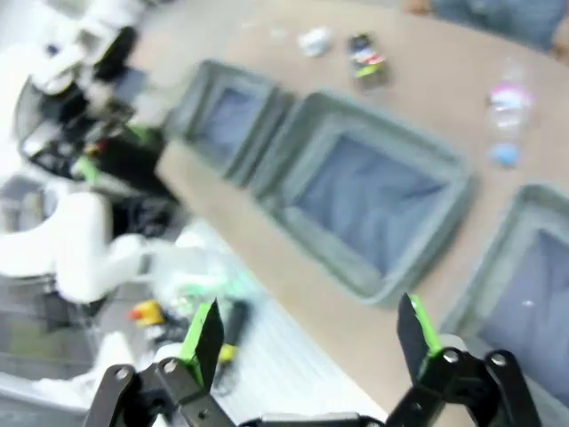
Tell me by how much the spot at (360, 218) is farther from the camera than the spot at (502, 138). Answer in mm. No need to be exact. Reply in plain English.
The spot at (360, 218) is farther by 109 millimeters.
